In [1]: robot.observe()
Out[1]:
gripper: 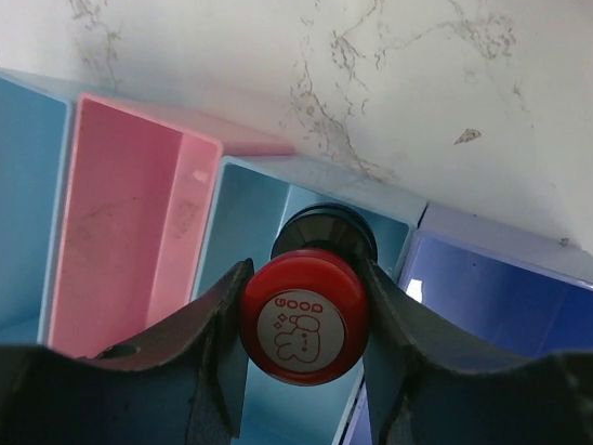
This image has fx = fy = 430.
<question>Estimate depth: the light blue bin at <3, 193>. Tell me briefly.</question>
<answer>Maybe 0.238 m.</answer>
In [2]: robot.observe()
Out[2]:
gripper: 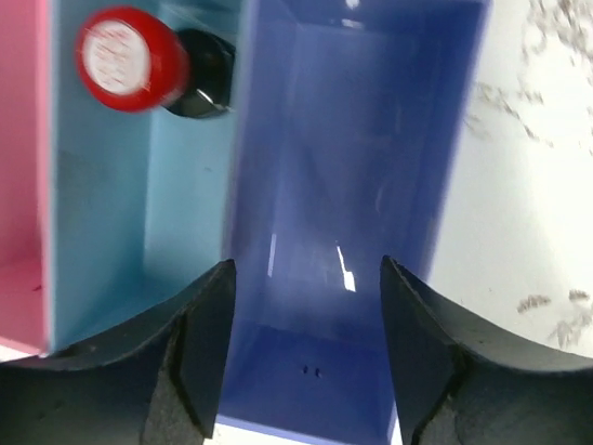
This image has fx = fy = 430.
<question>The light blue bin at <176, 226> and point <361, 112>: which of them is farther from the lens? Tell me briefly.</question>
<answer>The light blue bin at <176, 226> is more distant.</answer>
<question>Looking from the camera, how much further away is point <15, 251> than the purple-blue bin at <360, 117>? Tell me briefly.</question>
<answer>0.049 m farther.</answer>
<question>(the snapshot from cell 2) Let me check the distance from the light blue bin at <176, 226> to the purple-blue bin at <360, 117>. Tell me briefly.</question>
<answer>Best guess: 0.118 m.</answer>
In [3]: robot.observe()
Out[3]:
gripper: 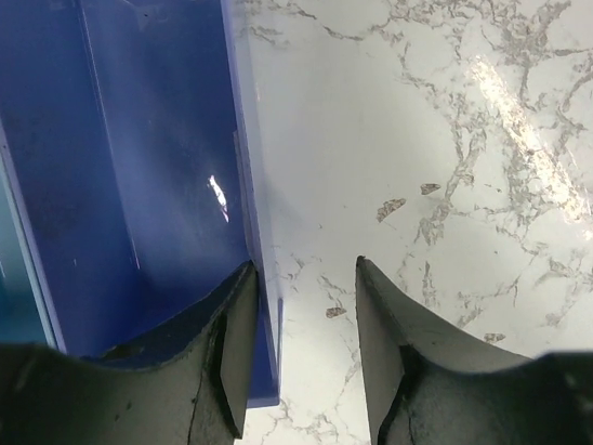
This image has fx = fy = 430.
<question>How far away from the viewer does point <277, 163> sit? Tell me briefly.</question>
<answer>0.202 m or so.</answer>
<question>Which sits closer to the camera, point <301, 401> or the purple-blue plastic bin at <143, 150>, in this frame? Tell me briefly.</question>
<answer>The purple-blue plastic bin at <143, 150>, I think.</answer>
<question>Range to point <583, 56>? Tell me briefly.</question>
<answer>Around 0.178 m.</answer>
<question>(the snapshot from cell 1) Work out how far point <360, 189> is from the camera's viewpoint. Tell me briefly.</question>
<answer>I'd say 0.179 m.</answer>
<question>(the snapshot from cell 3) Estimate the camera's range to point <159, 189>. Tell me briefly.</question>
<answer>That's 0.209 m.</answer>
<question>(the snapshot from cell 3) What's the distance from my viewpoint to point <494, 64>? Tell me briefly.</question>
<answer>I'd say 0.182 m.</answer>
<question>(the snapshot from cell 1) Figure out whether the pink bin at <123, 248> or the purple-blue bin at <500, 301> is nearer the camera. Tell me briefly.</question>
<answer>The nearer one is the purple-blue bin.</answer>
